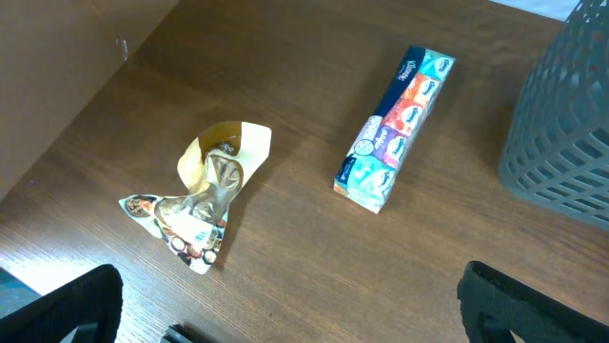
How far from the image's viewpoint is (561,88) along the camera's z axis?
0.323m

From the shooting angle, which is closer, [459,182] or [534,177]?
[534,177]

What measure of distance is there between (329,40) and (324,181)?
27.5cm

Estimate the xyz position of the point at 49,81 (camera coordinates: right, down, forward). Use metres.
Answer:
(-0.394, -0.139, 0.469)

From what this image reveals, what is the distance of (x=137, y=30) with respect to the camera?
22.24 inches

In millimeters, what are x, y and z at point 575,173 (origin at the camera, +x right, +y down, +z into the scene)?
(282, 2, 320)

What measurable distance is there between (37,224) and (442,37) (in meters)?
0.734

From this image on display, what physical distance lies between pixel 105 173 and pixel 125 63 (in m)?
0.222

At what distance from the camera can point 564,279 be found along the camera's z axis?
39.8 cm

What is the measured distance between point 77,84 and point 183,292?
0.387 meters

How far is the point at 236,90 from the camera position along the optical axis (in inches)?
21.01

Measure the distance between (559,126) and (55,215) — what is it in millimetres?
663

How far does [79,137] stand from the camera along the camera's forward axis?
51.4 centimetres

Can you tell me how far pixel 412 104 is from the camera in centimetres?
43.9

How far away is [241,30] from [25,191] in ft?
1.479

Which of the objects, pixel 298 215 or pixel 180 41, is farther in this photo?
pixel 180 41

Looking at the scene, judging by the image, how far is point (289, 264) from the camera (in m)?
0.422

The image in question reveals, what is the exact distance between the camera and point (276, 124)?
50.5 centimetres

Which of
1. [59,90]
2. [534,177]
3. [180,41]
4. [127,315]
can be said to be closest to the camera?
[534,177]

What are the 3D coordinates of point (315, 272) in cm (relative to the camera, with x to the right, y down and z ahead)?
(1.3, 13.4, 41.7)

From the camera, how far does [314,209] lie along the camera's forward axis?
0.449m

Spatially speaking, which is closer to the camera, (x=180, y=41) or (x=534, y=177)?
(x=534, y=177)

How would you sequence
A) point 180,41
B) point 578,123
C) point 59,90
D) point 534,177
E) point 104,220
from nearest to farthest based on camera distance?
1. point 578,123
2. point 534,177
3. point 104,220
4. point 59,90
5. point 180,41
